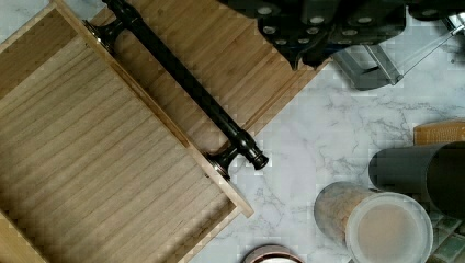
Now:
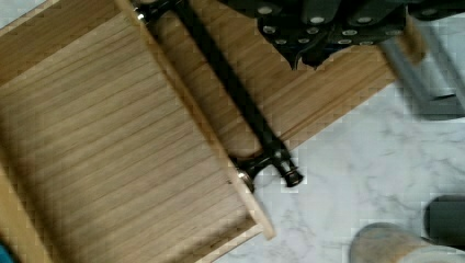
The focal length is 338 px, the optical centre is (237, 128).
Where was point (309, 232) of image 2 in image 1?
[281, 203]
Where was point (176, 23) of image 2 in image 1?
[130, 39]
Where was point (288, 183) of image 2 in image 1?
[257, 166]
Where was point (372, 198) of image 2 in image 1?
[326, 164]
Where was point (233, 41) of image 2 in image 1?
[186, 47]
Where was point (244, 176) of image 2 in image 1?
[218, 168]
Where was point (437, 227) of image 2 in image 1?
[383, 174]
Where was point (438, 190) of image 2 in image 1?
[377, 146]
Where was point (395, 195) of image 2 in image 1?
[343, 157]
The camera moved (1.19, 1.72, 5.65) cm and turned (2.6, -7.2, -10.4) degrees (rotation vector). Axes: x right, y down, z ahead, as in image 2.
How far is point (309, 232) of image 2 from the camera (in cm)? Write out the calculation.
Same point in image 1: (281, 203)
Lens distortion: small
Corrected for the turn = (281, 203) rotated by (-2.6, 7.2, 10.4) degrees = (309, 232)
Parallax in x = 309 - 309 = 0 px, too small to triangulate
Depth by eye ≈ 45.6 cm
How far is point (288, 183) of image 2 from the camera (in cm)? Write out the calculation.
Same point in image 1: (257, 166)
Lens distortion: small
Corrected for the turn = (257, 166) rotated by (-2.6, 7.2, 10.4) degrees = (291, 189)
Parallax in y = 189 - 183 = 6 px, too small to triangulate
Depth by eye ≈ 38.4 cm
